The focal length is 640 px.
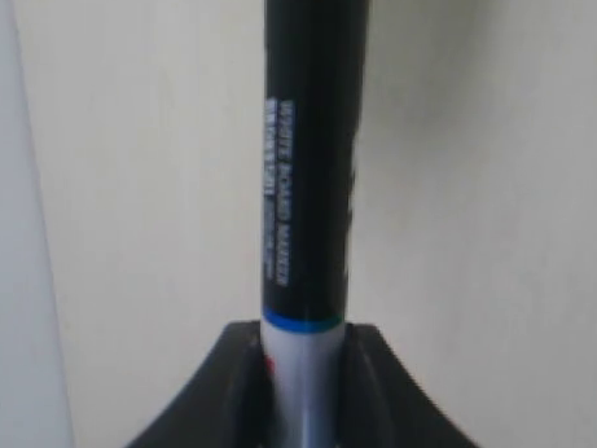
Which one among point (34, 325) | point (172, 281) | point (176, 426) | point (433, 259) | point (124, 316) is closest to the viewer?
point (176, 426)

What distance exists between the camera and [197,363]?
11.58 inches

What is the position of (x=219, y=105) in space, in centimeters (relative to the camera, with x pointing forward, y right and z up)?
(23.3, -2.9, 4.4)

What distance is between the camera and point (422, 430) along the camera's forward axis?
0.082 m

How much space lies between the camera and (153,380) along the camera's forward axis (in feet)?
1.097

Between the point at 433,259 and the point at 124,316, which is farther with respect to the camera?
the point at 124,316

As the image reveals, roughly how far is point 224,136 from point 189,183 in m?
0.035

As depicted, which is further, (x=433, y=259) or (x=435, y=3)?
(x=433, y=259)

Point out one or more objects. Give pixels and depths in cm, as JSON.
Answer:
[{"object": "slim black-and-white whiteboard marker", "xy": [310, 178], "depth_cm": 8.6}]

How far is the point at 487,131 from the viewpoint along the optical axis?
15.3 cm

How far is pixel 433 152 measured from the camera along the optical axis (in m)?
0.166

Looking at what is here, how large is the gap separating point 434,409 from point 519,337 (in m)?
0.081

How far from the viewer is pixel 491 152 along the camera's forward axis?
0.153 m

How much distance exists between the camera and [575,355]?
15.0cm

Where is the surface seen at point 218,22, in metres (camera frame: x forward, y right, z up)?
(0.221, -0.028, 0.070)

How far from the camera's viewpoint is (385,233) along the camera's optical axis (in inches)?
7.32

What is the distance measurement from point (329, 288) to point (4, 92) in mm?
332

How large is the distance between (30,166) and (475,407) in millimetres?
310
